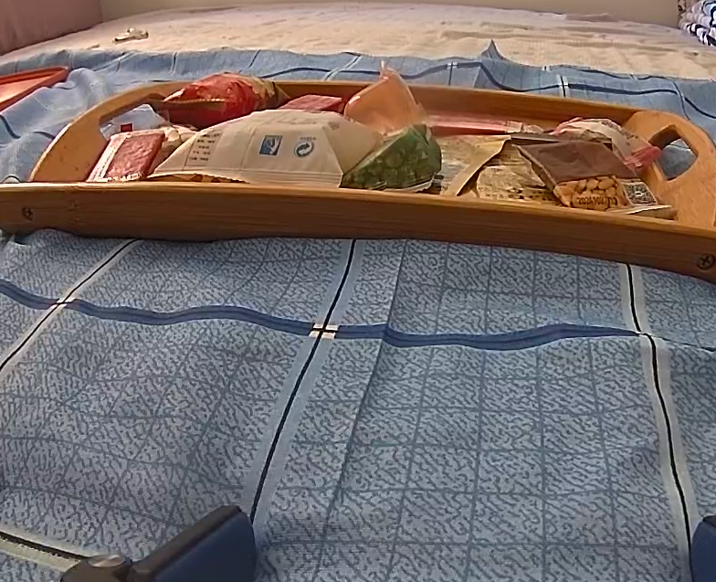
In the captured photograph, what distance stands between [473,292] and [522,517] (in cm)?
11.0

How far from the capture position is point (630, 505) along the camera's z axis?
14.8 centimetres

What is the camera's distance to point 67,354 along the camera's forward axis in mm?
217

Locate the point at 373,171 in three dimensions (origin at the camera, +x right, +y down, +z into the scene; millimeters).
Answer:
(6, -54, 308)

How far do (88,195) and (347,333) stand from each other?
0.525 feet

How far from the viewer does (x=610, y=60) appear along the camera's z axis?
859 mm

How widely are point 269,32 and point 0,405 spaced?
100.6 centimetres

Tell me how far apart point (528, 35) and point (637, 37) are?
0.901 feet

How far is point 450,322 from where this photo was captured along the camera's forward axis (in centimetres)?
22.8

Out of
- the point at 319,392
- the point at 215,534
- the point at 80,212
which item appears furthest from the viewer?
the point at 80,212

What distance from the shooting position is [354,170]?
0.31 meters

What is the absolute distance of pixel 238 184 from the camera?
0.29 metres

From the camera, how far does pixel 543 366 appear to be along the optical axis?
0.665 ft

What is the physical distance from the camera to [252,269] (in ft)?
0.89

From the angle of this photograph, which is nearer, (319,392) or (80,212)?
(319,392)

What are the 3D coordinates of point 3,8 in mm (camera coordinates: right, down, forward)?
(-850, -662, 1342)

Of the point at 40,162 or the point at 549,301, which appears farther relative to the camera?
the point at 40,162

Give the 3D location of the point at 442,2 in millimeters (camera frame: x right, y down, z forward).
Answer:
(183, -711, 1566)

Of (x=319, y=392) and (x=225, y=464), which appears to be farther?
(x=319, y=392)

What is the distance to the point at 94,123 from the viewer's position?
1.262ft

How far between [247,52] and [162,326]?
535 millimetres

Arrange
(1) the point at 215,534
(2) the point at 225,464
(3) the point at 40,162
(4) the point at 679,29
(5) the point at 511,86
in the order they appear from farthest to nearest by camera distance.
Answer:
(4) the point at 679,29, (5) the point at 511,86, (3) the point at 40,162, (2) the point at 225,464, (1) the point at 215,534

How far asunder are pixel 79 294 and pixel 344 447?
0.456 ft
